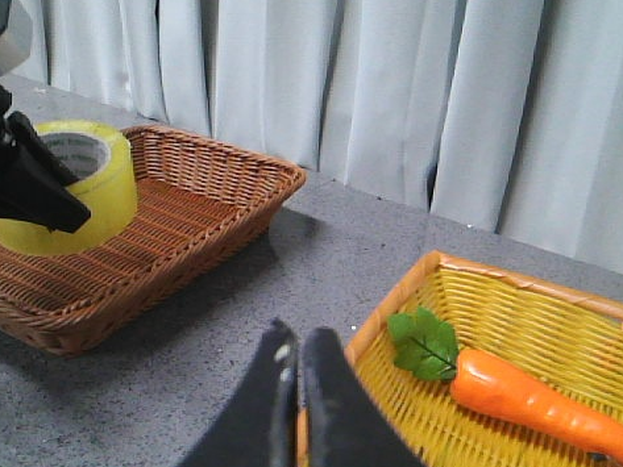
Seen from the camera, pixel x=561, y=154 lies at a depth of 67 centimetres.
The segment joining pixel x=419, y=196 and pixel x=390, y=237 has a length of 9 centimetres.
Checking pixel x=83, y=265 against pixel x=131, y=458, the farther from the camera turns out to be pixel x=83, y=265.
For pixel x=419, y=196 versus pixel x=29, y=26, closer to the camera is pixel x=29, y=26.
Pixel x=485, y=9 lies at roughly 63 centimetres from the camera.
